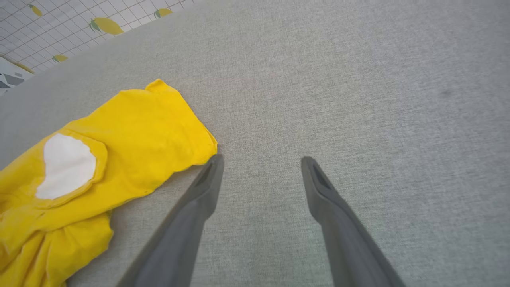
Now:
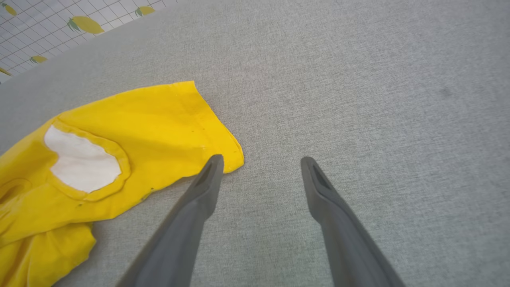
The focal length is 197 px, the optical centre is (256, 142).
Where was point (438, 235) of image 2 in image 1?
[477, 236]
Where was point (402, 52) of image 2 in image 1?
[434, 49]
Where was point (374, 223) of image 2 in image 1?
[409, 222]
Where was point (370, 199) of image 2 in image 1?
[404, 197]
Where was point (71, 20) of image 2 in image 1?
[92, 21]
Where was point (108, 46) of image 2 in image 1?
[132, 43]
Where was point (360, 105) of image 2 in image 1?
[392, 101]
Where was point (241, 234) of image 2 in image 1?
[267, 229]
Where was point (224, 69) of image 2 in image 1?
[249, 64]
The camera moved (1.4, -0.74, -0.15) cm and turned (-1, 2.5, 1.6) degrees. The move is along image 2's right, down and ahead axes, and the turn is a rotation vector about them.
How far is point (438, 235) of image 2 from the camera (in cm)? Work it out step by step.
Match in image 1: (477, 236)
Lens distortion: too large to triangulate
Depth by eye ≈ 11.6 cm
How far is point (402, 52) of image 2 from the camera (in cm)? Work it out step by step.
Match in image 1: (434, 49)
Lens distortion: too large to triangulate
Depth by eye ≈ 16.4 cm
